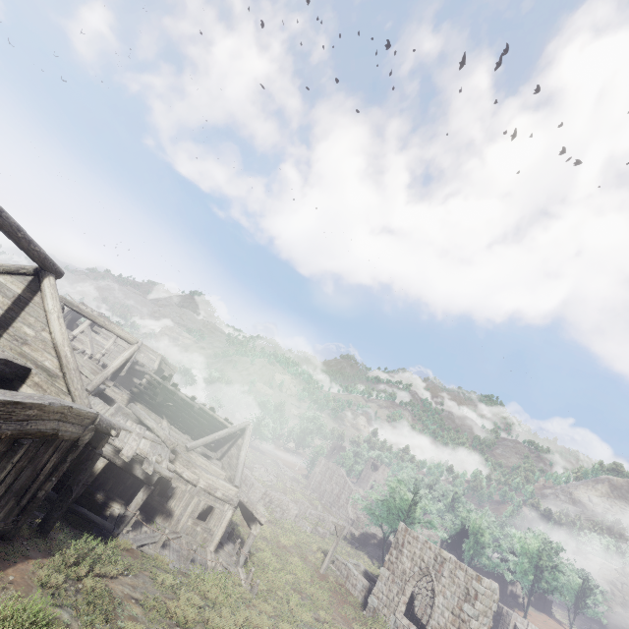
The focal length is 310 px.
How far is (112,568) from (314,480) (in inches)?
2011

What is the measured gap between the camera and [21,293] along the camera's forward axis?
999cm

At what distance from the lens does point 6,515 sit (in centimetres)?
768

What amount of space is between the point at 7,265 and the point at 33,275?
77 cm

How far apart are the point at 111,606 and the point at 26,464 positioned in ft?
14.3

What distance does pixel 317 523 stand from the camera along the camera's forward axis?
36469 mm

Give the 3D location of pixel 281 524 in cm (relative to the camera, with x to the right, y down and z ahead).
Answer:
(-301, 1919, 2877)

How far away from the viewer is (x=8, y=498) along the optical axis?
744 centimetres

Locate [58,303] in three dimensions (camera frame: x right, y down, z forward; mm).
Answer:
(-8242, -364, 10125)

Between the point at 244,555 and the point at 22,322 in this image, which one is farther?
the point at 244,555

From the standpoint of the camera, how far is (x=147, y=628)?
26.2 ft

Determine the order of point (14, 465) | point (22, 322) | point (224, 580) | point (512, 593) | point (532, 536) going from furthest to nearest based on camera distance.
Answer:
1. point (512, 593)
2. point (532, 536)
3. point (224, 580)
4. point (22, 322)
5. point (14, 465)

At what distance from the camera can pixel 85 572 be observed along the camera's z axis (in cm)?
902

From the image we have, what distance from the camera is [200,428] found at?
75.9 feet

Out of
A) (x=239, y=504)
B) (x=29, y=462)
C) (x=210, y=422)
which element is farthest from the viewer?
(x=210, y=422)

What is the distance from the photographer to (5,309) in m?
9.71

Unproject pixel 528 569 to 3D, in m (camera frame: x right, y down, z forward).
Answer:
(26.64, 31.78, 39.19)

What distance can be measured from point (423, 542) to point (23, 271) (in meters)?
25.5

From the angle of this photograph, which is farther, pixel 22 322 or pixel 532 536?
pixel 532 536

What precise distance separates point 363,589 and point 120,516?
18039 millimetres

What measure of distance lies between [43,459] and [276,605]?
1332 cm

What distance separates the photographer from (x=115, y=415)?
49.1 feet

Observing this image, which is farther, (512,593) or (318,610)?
(512,593)
